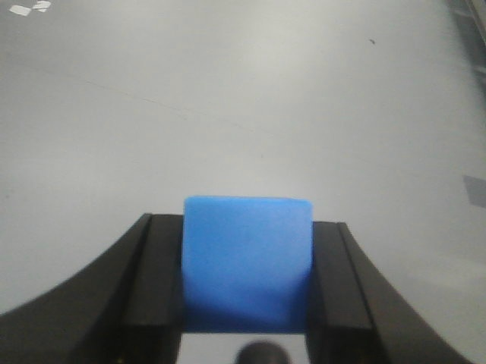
Any idea how wide the blue block at <247, 261> is (centimetres)? Tell me briefly. -> The estimated width of the blue block at <247, 261> is 3 centimetres.
How far does the blue block at <247, 261> lie from the point of view of this shot (centimetres)? Tell me briefly. -> In camera coordinates, the blue block at <247, 261> has a depth of 10 centimetres.
